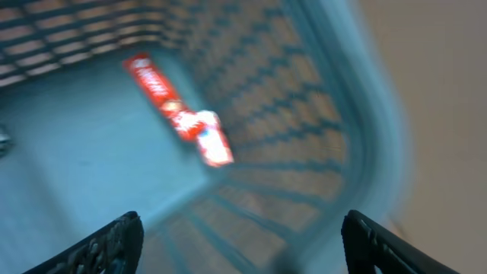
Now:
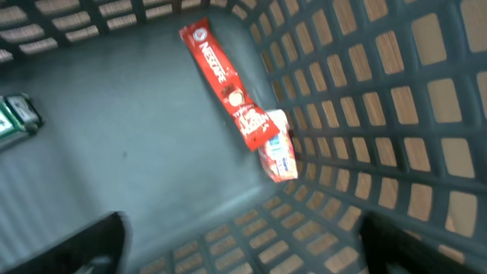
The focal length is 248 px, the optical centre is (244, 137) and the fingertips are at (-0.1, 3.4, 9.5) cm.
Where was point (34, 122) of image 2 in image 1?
[6, 142]
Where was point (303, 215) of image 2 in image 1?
[244, 190]
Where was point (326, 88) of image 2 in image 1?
[242, 85]
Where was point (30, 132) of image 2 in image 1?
[2, 152]
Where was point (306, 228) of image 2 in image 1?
[246, 199]
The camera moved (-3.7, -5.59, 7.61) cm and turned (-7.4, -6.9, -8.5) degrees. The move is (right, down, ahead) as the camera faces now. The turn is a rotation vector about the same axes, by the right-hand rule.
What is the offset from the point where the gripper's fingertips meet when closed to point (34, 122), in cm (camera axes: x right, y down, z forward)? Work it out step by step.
Same point in image 1: (6, 142)
Lens distortion: small
Without the rotation = (6, 142) rotated by (7.4, 6.9, 8.5) degrees = (59, 81)
Parallax in y = 81 - 122 = -41 px
Pixels from centre = 81 - 137 = -56 px
Depth = (focal length · move down - pixels from centre · move ahead) / parallax = (248 · (-5.59) - (-56) · 7.61) / (-41) = (-1386.32 - (-426.16)) / (-41) = -960.16 / (-41) = 23.4 cm
Right of the camera ≈ -20.1 cm
Down from the camera ≈ -1.5 cm
From the fingertips = (right, down, depth) - fingertips = (-20.1, -1.5, 23.4) - (-0.1, 3.4, 9.5) = (-20.0, -4.9, 13.9) cm
Would the fingertips close on that exact spot? no
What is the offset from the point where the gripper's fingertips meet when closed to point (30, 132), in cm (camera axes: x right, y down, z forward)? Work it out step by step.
Same point in image 1: (2, 152)
Lens distortion: small
Without the rotation = (2, 152) rotated by (7.4, 6.9, 8.5) degrees = (55, 89)
Parallax in y = 89 - 132 = -43 px
Pixels from centre = 89 - 137 = -48 px
Depth = (focal length · move down - pixels from centre · move ahead) / parallax = (248 · (-5.59) - (-48) · 7.61) / (-43) = (-1386.32 - (-365.28)) / (-43) = -1021.04 / (-43) = 23.7 cm
Right of the camera ≈ -20.8 cm
Down from the camera ≈ -0.5 cm
From the fingertips = (right, down, depth) - fingertips = (-20.8, -0.5, 23.7) - (-0.1, 3.4, 9.5) = (-20.7, -3.9, 14.2) cm
Would the fingertips close on that exact spot? no
